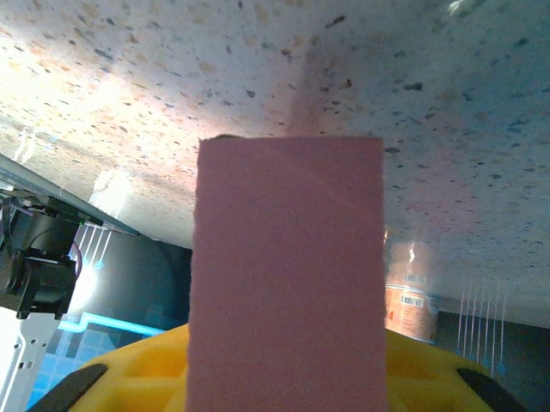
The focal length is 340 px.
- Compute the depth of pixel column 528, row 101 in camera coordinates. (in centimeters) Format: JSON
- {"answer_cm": 5.9}
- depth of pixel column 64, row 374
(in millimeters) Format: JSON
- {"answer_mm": 670}
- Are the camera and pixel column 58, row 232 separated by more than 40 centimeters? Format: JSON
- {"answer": true}
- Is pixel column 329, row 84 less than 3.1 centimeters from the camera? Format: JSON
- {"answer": false}
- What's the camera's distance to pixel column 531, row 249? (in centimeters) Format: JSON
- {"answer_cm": 14.5}
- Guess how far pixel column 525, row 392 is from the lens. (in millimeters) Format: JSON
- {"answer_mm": 557}
